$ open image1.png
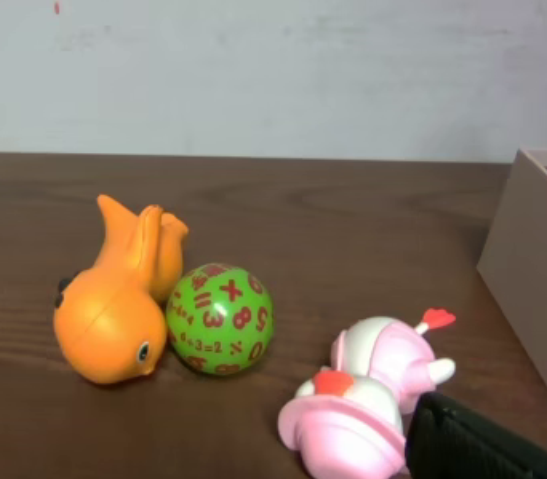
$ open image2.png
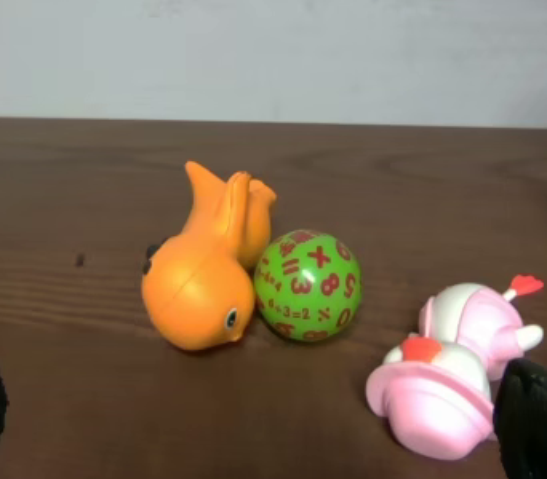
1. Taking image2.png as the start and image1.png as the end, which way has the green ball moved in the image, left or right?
Left.
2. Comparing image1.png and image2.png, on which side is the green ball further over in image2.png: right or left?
Right.
